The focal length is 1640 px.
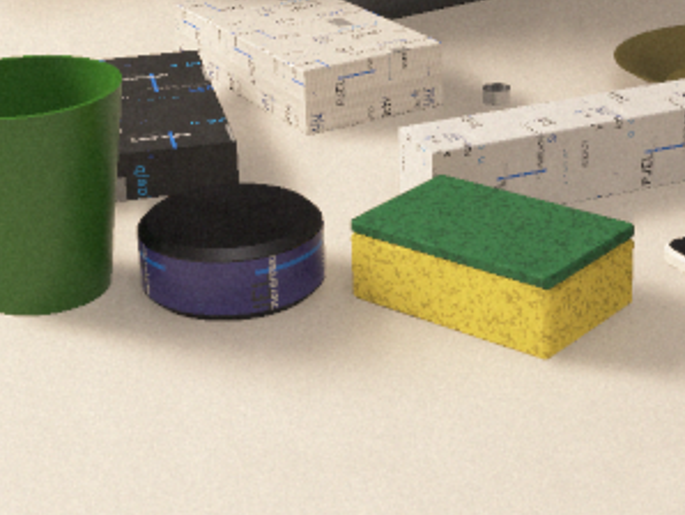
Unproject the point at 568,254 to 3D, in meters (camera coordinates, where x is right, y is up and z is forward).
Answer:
(0.094, 0.001, 0.681)

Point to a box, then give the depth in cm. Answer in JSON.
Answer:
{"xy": [311, 56], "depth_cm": 94.5}

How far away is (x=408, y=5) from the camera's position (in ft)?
3.76

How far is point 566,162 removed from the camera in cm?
82.0

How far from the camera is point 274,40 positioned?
3.206 feet

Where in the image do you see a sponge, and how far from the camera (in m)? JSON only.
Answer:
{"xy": [493, 263], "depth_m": 0.677}

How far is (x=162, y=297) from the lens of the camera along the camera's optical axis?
28.63 inches

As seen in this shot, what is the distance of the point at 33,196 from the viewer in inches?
27.65

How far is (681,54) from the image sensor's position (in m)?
1.02

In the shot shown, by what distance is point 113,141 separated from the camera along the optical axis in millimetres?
724

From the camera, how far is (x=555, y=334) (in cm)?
67.5

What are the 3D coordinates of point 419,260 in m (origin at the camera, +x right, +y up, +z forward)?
(0.033, -0.001, 0.703)
